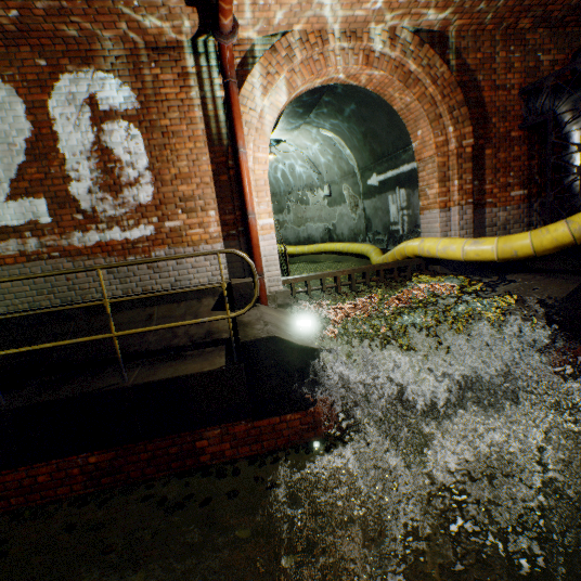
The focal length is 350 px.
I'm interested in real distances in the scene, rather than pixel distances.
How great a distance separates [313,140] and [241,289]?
8.61 meters

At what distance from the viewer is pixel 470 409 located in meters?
4.98

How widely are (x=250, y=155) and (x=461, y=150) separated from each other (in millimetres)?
3870

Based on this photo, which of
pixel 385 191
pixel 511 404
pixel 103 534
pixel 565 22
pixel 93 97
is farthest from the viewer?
pixel 385 191

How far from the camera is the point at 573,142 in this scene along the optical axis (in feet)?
19.0

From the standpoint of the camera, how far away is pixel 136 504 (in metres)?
4.07

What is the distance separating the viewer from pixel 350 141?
425 inches

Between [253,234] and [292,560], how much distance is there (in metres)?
4.34

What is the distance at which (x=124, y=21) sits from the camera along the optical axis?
4945mm

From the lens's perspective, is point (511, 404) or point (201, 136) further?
point (201, 136)

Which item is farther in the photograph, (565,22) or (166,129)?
(565,22)

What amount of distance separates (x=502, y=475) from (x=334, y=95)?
8743 millimetres

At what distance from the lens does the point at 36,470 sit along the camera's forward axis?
3807 mm

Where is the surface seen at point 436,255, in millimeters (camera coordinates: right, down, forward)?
(2689, -645, 6391)

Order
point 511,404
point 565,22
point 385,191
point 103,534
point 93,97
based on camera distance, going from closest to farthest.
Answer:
point 103,534
point 511,404
point 93,97
point 565,22
point 385,191

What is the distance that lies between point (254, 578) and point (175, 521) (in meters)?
1.40

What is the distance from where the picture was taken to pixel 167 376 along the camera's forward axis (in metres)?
3.89

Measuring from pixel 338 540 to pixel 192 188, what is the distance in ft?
18.7

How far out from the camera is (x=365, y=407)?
444 centimetres

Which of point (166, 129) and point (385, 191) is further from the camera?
point (385, 191)

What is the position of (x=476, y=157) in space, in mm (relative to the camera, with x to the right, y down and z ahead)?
(3528, -2513, 6621)

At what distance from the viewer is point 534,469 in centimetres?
513

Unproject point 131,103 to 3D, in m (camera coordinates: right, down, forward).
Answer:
(-2.45, -2.88, 5.44)
